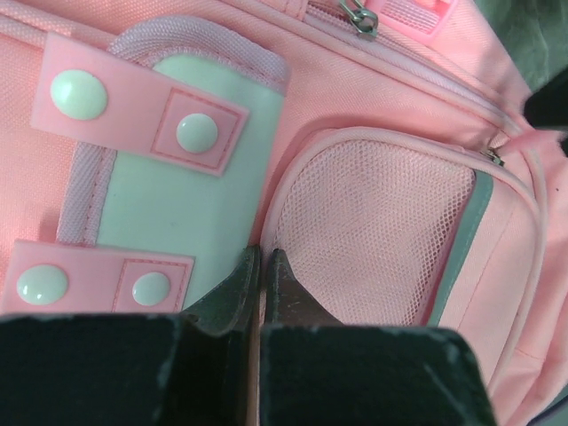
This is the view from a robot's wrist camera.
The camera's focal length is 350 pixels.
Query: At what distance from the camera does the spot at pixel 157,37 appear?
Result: 0.092 m
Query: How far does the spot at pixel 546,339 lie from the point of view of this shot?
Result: 0.217 m
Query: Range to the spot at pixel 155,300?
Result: 0.116 m
